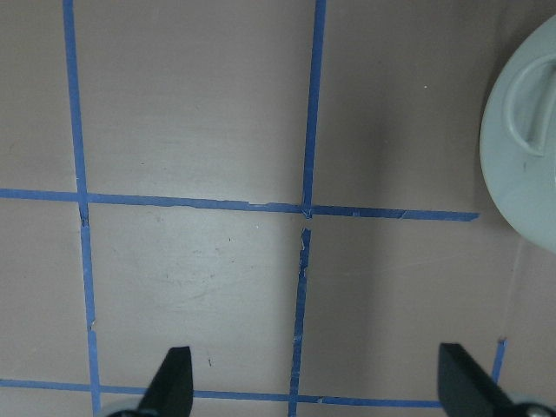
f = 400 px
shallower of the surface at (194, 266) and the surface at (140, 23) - the surface at (140, 23)
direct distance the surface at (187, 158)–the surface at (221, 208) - 63mm
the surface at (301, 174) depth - 418mm
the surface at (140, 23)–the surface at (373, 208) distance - 294mm
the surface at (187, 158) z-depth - 414mm
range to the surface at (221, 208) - 428mm
